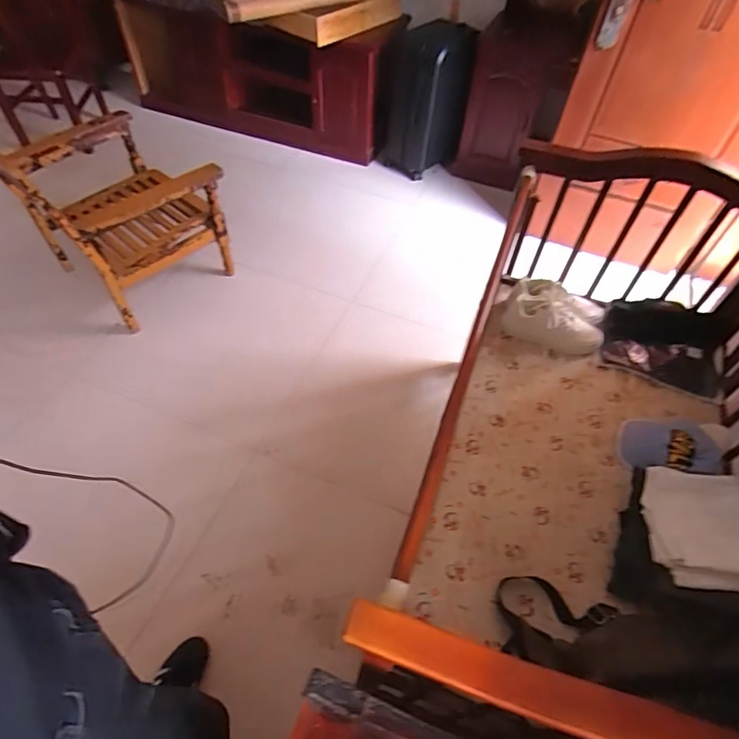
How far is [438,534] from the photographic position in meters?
1.035

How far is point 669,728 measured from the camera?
43.8 cm

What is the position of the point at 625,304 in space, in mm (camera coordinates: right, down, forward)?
(752, -190, 1413)

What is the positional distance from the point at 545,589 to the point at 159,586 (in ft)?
3.390

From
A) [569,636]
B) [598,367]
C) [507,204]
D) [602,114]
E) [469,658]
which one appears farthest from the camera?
[507,204]

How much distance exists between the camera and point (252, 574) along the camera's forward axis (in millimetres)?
1390

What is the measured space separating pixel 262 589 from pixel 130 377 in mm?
1072

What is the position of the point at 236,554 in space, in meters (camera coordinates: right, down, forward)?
(-0.404, 0.559, 1.455)

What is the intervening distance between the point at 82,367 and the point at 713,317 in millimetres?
2232

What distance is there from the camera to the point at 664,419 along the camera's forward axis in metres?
1.218

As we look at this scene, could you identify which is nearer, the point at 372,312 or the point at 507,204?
the point at 372,312

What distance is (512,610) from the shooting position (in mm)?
943

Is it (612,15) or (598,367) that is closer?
(598,367)

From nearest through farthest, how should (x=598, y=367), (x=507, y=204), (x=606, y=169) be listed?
(x=606, y=169) < (x=598, y=367) < (x=507, y=204)

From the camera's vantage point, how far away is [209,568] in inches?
55.24

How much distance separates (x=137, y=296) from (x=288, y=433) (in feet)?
3.340

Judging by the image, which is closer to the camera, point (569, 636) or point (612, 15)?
point (569, 636)

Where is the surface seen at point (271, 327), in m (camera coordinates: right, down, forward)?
(-0.438, -0.185, 2.140)

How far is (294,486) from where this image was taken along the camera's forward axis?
5.345 ft

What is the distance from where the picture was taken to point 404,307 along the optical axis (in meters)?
2.111

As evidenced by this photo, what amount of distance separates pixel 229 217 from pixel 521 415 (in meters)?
1.822

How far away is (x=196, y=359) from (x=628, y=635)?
5.840 ft

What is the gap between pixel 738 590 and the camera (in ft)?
2.864
